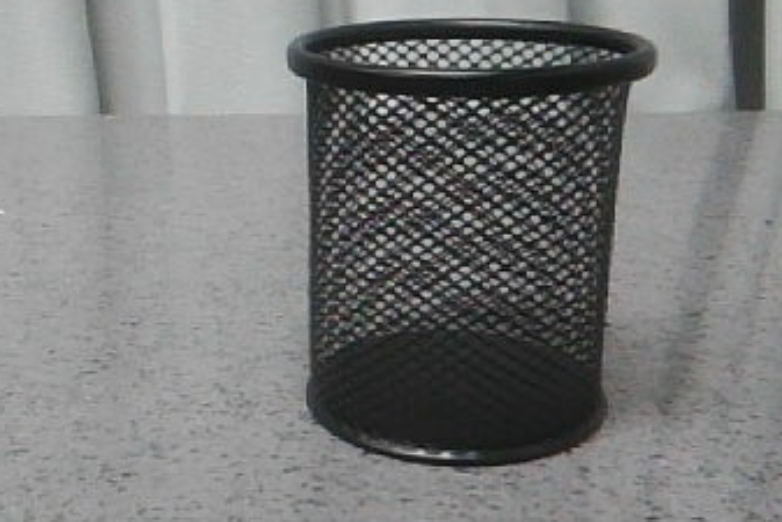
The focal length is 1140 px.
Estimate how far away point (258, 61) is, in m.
0.663
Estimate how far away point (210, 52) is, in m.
0.660
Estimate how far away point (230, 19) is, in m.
0.651
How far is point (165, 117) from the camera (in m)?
0.711
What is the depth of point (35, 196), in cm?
68.6
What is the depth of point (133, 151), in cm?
72.8
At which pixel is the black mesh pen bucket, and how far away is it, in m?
(462, 237), 0.259 m
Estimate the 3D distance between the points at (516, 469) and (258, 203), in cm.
44.5
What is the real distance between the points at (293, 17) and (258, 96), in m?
0.049
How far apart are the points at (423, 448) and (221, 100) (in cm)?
43.9
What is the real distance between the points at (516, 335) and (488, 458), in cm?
3.2
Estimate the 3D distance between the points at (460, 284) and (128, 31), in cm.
50.1
